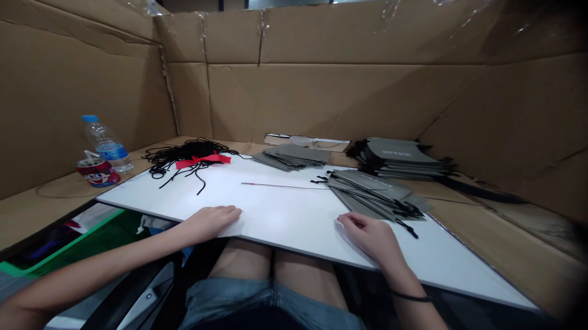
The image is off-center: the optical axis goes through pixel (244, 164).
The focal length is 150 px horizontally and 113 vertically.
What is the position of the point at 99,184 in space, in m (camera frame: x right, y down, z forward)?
(-0.395, 0.074, 0.395)

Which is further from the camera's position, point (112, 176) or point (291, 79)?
point (291, 79)

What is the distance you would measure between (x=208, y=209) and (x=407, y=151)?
786 millimetres

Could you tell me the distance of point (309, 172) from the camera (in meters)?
0.534

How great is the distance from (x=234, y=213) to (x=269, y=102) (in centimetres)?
61.9

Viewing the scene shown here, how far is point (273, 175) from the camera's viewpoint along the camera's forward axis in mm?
497

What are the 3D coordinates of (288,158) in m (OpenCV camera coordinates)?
(0.173, -0.031, 0.574)

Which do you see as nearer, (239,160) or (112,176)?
(112,176)

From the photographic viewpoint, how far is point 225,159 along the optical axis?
0.570 metres

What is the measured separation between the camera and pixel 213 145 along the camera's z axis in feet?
2.317

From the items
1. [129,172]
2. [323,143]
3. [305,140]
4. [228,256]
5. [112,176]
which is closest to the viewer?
[228,256]

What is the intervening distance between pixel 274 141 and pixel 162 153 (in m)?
0.541

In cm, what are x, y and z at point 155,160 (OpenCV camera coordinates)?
(-34.6, -2.1, 56.1)

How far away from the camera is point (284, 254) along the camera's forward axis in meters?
0.380

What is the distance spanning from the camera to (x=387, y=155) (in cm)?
54.2

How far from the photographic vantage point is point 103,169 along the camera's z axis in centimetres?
37.9

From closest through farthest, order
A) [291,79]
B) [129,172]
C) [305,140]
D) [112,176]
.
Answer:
[112,176]
[129,172]
[291,79]
[305,140]

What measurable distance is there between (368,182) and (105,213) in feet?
3.519

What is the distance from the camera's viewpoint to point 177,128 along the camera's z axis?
81.6 cm

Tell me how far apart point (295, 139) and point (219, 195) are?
1.866ft

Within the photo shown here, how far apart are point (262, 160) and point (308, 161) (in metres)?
0.178

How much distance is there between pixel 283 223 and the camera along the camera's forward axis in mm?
324

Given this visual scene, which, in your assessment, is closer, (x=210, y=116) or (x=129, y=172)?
(x=129, y=172)
